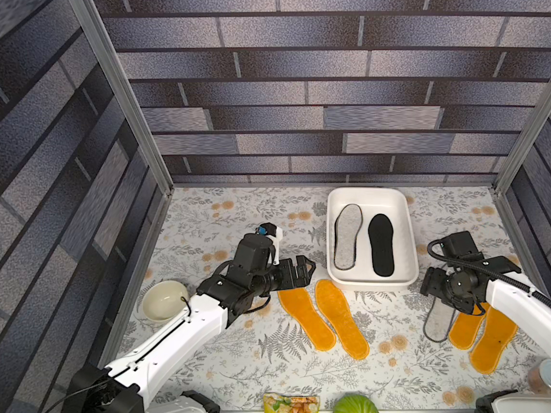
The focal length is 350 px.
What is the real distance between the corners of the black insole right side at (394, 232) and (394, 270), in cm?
13.3
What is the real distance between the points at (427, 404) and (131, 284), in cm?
87.6
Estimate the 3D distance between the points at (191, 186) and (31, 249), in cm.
61.0
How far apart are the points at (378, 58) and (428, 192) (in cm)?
49.7
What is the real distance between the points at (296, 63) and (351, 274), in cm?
60.2
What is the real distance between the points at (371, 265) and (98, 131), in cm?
81.3
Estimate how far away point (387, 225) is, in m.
1.113
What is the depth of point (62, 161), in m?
0.761
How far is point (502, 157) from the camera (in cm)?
119.4
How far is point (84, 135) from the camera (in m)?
0.833
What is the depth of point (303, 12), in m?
0.843
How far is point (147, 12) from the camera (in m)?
0.837
